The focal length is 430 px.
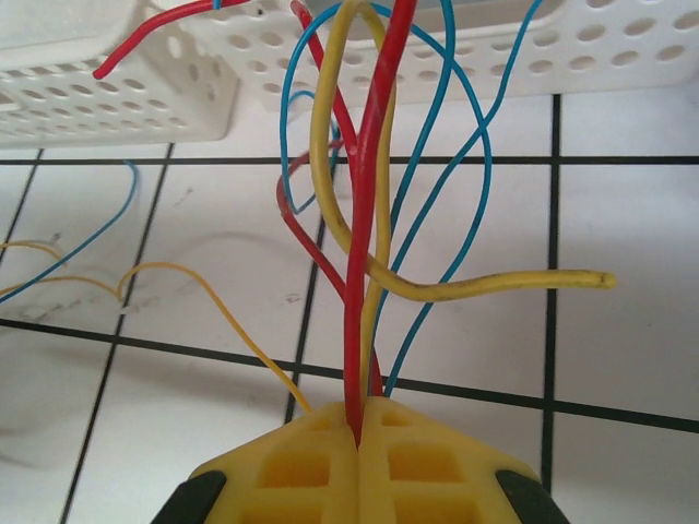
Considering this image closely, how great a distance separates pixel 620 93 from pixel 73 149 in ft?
0.978

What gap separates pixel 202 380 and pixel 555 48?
19.9cm

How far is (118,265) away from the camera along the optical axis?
228 millimetres

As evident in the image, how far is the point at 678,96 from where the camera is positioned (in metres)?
0.175

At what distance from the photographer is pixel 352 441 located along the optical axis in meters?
0.072

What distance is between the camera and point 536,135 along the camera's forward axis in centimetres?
18.7

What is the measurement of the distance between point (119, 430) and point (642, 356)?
8.73 inches

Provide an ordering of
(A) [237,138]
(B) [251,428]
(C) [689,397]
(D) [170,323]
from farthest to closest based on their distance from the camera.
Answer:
(A) [237,138]
(D) [170,323]
(B) [251,428]
(C) [689,397]

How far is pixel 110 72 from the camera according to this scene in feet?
0.576

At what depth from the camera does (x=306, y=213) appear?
0.207 meters

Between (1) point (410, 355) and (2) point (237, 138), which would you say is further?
(2) point (237, 138)

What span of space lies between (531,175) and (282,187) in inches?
4.52

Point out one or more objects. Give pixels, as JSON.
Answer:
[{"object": "cables", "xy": [366, 218]}]

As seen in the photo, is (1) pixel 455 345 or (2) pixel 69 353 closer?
(1) pixel 455 345

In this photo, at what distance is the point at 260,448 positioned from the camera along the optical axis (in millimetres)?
71

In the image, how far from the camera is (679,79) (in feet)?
0.563

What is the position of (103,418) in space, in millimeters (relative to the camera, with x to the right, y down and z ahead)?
(-117, 73, 204)

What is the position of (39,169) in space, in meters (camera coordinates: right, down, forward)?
(-0.194, -0.061, 0.267)
